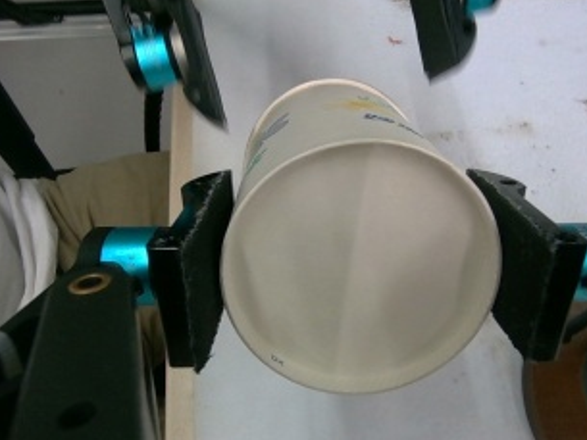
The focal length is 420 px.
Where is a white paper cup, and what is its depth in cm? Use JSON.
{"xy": [362, 244], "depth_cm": 7.7}
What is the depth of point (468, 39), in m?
0.129
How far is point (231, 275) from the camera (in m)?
0.080
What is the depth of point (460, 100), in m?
0.276
